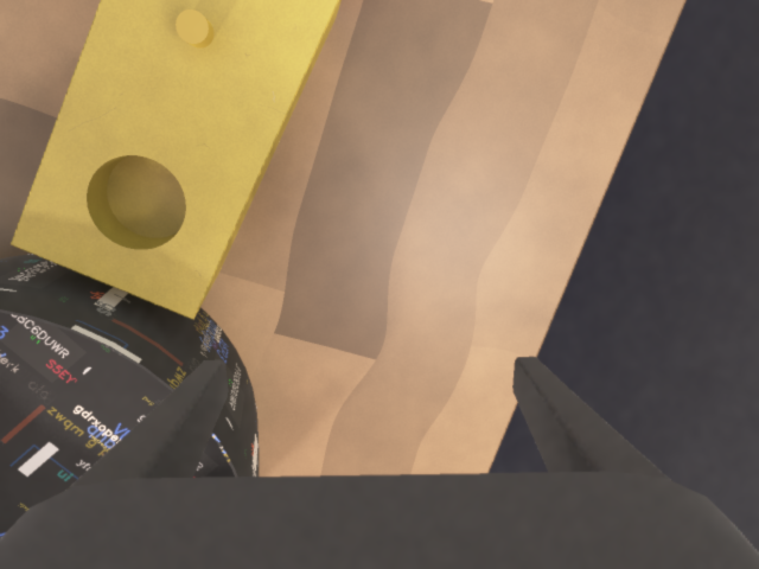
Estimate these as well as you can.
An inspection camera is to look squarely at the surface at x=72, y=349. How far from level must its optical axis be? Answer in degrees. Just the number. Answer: 90
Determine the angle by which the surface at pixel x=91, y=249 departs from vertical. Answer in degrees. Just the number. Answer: 90
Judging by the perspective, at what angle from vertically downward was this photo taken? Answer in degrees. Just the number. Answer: 18
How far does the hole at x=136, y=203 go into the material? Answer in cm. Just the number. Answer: 2
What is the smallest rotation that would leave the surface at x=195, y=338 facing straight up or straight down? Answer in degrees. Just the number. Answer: 87
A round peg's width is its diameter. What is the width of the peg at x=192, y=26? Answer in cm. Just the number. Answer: 1
